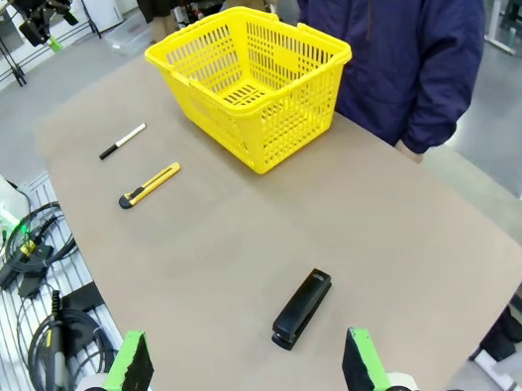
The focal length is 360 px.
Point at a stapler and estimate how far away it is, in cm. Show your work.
Position in the image: (302, 309)
Edges: (277, 343), (323, 272)
Size in the image = √((323 - 277)² + (343 - 272)²) = 85 px
Physical size ≈ 11.8 cm
Distance from the camera = focal length · physical size / size in the image = 360 · 11.8 / 85 = 50.0 cm
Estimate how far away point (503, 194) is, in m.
1.57
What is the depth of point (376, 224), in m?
0.56
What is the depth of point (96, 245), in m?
0.65
